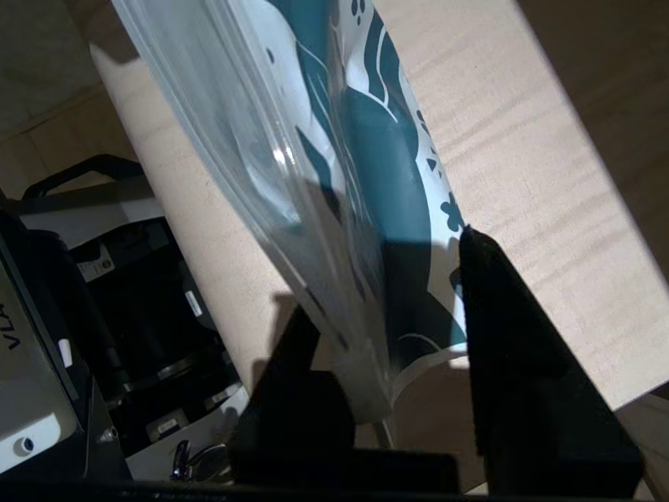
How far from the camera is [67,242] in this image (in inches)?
29.56

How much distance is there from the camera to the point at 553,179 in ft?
0.692

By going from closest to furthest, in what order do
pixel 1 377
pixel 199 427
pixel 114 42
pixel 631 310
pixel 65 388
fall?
pixel 631 310
pixel 114 42
pixel 1 377
pixel 65 388
pixel 199 427

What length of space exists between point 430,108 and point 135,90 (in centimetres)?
14.5

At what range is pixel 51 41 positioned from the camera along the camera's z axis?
1.083 metres

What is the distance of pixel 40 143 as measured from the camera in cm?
106.0

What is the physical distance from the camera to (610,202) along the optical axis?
8.22 inches

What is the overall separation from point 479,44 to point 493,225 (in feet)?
0.302

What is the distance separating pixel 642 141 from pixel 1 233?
42.4cm

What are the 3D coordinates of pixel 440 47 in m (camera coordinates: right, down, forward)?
(0.053, -0.102, 0.219)

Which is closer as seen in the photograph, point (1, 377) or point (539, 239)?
point (539, 239)

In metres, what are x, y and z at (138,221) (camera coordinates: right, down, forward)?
(-0.316, -0.049, 0.756)

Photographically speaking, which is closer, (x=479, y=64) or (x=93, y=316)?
(x=479, y=64)

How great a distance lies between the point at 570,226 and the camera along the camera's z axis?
0.685 ft

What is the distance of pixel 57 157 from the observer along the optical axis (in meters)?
1.054

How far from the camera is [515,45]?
0.715 ft

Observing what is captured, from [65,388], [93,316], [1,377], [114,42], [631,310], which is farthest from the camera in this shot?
[93,316]

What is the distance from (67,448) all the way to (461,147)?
318mm

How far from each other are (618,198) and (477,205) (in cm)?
7.1

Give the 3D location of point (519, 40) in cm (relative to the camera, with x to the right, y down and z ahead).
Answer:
(9.4, -10.7, 21.8)

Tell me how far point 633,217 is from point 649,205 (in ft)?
0.035

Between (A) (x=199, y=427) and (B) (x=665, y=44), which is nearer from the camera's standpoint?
(B) (x=665, y=44)

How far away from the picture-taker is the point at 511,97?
21.6cm
